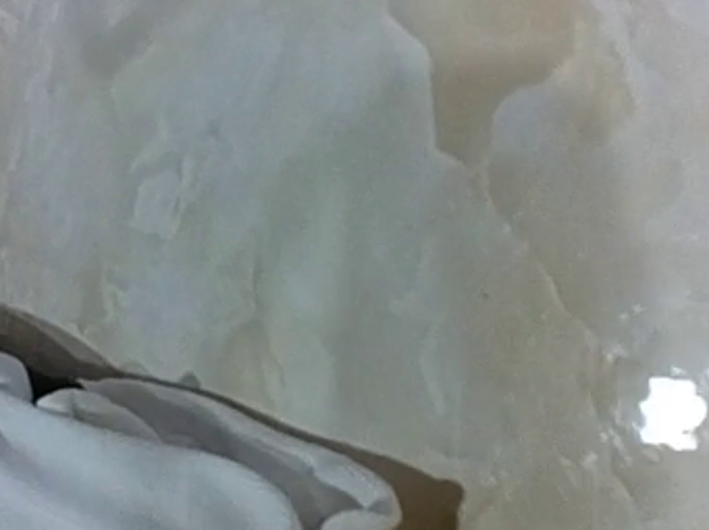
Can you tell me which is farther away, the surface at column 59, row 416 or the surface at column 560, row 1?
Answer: surface at column 59, row 416
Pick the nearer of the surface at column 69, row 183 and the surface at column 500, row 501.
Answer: surface at column 500, row 501
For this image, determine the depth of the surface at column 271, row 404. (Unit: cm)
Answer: 11.9
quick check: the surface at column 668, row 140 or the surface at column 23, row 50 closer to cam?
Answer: surface at column 668, row 140
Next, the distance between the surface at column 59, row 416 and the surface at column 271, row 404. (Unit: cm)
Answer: 4.5
